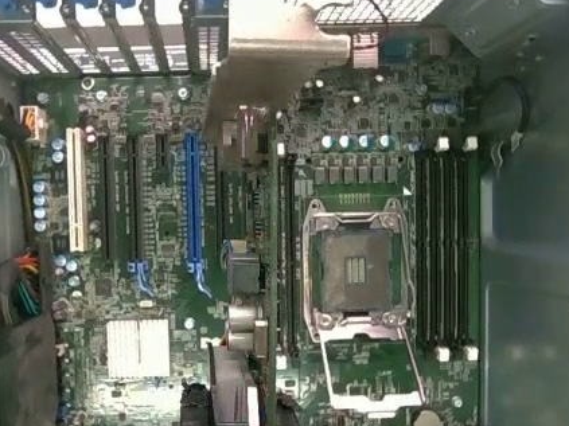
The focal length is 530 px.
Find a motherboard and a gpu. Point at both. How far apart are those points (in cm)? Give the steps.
Motherboard: at (140, 351), depth ~ 37.8 cm
Gpu: at (238, 359), depth ~ 15.5 cm
Difference across the image ~ 7.3 cm
Depth difference = 37.8 - 15.5 = 22.3 cm
Straight-line distance = sqrt(difference across the image**2 + depth difference**2) = sqrt(7.3**2 + 22.3**2) = 23.5 cm
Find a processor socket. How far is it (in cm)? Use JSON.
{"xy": [361, 272], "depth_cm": 38.1}
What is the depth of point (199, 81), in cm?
37.8
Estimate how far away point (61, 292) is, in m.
0.382
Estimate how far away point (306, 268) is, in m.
0.381
